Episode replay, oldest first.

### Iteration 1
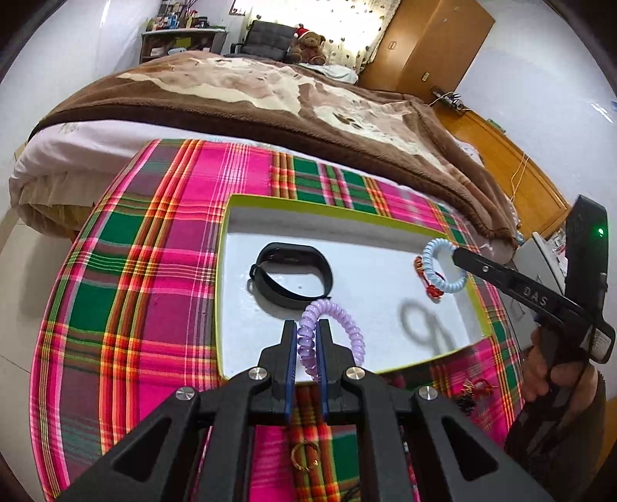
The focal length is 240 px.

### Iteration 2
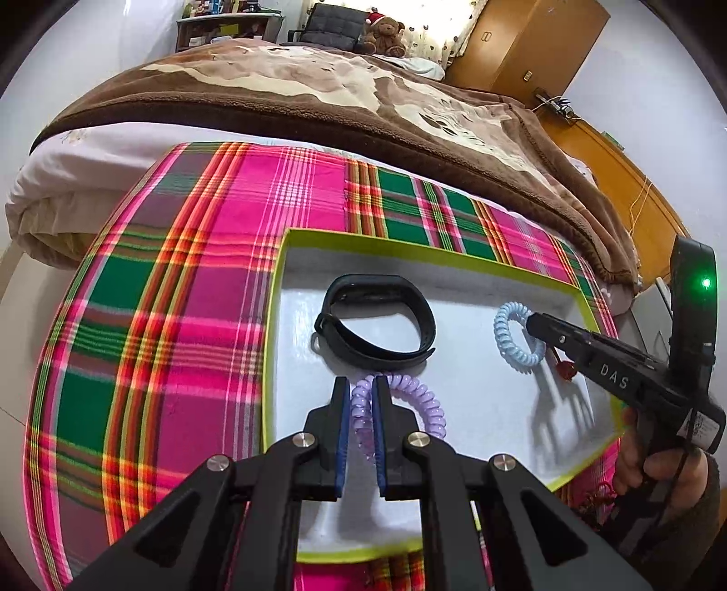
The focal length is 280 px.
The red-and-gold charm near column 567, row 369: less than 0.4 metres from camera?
Yes

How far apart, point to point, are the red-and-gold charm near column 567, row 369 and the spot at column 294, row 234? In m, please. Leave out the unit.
0.230

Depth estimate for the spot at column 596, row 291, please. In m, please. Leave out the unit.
0.302

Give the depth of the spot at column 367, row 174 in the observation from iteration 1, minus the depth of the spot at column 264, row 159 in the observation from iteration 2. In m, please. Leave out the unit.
0.251

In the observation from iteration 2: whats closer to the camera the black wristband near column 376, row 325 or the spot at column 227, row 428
spot at column 227, row 428

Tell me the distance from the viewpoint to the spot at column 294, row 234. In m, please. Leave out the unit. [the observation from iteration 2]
0.140

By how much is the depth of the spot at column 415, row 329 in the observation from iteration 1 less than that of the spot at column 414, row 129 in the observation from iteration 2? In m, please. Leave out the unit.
0.262

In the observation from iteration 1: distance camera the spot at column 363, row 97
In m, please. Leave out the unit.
1.243

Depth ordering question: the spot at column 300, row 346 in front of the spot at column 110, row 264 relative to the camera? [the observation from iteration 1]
Yes

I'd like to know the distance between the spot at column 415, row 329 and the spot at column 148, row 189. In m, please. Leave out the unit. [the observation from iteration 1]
0.306

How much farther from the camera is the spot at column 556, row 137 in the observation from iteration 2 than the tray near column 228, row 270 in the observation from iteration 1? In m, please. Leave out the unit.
0.973

